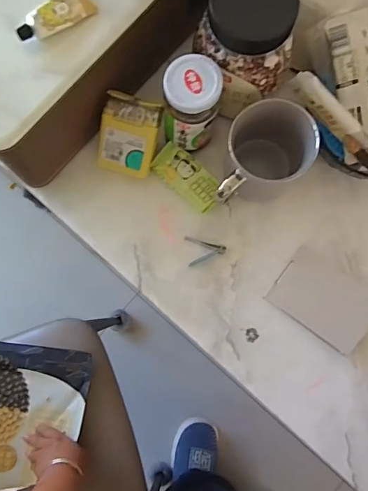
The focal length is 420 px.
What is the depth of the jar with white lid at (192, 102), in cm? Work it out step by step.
Opposite edges: (191, 53), (191, 152)
True size ≈ 11.2 cm
Size in pixels = 152 - 53 = 99 px
Depth = focal length · true size / size in pixels = 420 · 11.2 / 99 = 47.5 cm
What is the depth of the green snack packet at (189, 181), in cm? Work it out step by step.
Opposite edges: (158, 153), (215, 203)
True size ≈ 9.4 cm
Size in pixels = √((215 - 158)² + (203 - 153)²) = 76 px
Depth = focal length · true size / size in pixels = 420 · 9.4 / 76 = 51.9 cm
